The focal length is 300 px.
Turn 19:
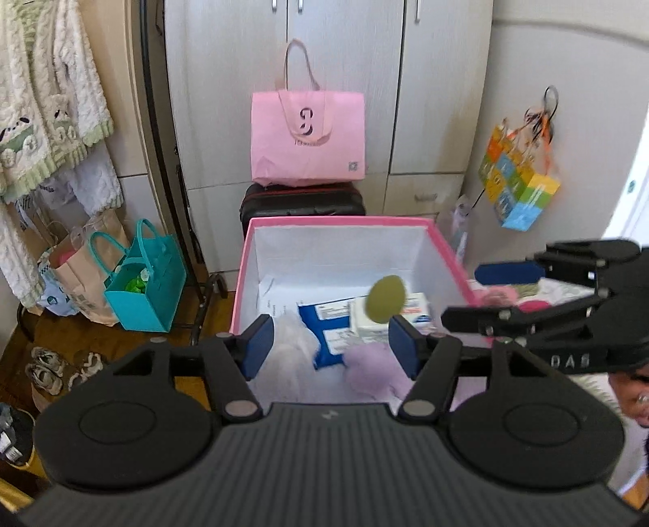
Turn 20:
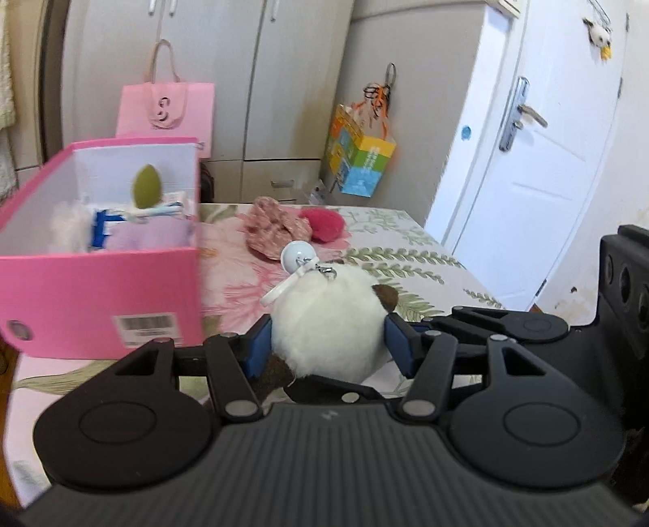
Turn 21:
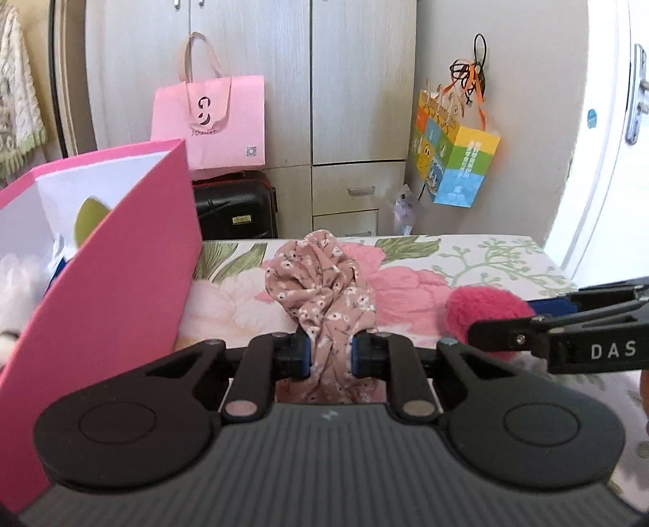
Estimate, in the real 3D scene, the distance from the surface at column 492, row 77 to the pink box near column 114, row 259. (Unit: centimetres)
73.9

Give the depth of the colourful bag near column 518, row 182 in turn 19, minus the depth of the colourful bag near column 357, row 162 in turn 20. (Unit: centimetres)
-15.4

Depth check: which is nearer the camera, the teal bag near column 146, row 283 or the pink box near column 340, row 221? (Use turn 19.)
pink box

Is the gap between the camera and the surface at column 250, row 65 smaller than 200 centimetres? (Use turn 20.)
yes

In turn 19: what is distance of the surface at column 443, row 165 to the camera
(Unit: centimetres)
105.6

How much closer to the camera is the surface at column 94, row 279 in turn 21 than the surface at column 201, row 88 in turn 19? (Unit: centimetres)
63.1

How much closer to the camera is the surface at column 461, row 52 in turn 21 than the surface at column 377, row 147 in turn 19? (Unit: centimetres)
34.7

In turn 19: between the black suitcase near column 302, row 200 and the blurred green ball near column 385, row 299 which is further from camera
black suitcase

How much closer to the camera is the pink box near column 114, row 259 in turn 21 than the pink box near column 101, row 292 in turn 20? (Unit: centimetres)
4.5

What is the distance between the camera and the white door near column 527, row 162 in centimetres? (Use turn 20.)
74.7

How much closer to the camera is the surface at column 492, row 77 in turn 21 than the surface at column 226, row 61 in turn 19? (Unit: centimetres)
16.8

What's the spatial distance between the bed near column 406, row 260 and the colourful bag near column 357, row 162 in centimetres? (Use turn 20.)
48.3

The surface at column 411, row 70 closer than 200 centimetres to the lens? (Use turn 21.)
yes

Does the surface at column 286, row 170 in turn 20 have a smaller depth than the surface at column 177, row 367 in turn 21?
no

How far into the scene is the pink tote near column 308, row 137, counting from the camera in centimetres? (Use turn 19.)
77.8

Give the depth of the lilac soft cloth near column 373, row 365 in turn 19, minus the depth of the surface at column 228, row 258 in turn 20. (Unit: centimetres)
-7.9

